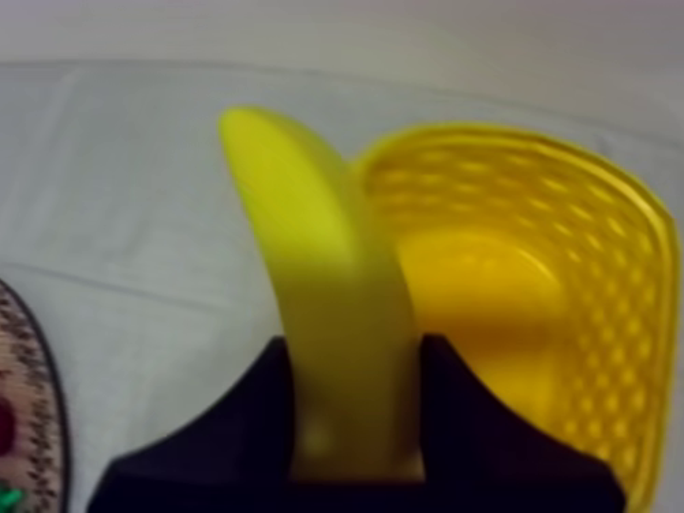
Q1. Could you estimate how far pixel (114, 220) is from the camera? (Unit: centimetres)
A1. 37.5

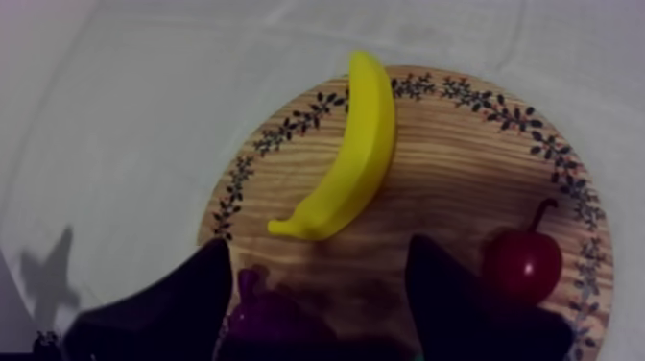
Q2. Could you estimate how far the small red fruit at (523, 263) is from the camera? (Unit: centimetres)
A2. 17.5

